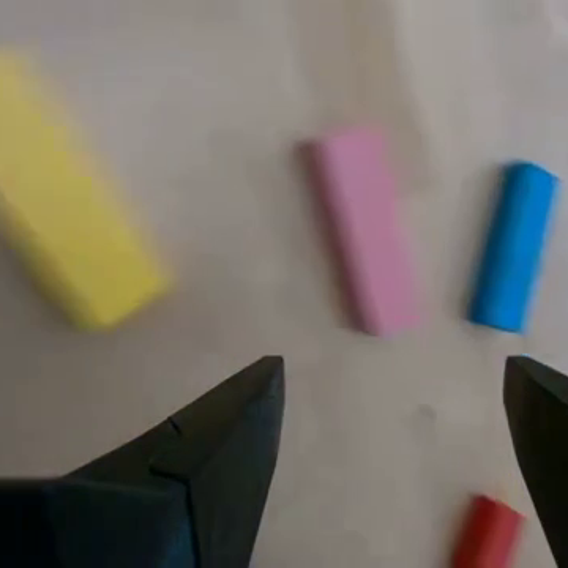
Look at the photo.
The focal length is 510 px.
How long is the pink bar at x=349, y=152 from one end to the other, in cm? Roughly is fine.
8 cm

Length of the straight line joining the pink bar at x=349, y=152 and the red block at x=489, y=537, in cm? Roughly is fine.
19 cm

How far off is the pink bar at x=349, y=152 from whoever took this picture, in cm? Roughly is fine.
18 cm

